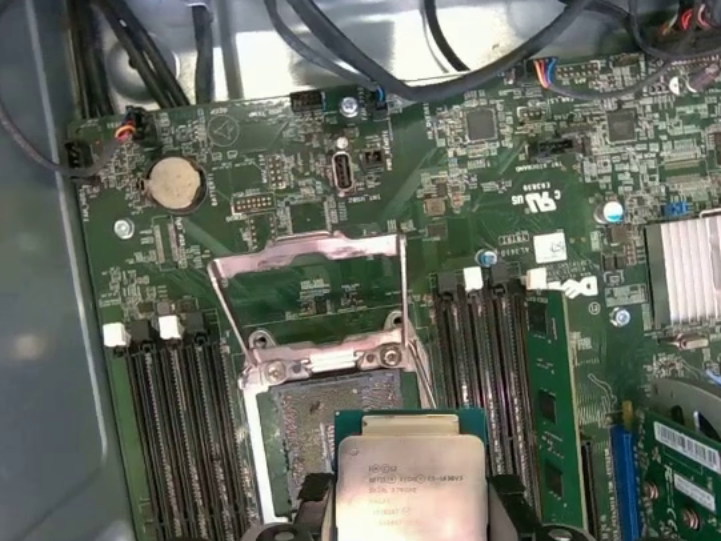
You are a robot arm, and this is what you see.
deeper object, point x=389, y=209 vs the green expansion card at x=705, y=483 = point x=389, y=209
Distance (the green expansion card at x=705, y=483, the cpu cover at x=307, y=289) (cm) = 15
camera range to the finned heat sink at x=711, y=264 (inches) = 8
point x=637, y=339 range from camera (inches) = 9
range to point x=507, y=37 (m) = 0.23
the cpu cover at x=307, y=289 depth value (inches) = 8
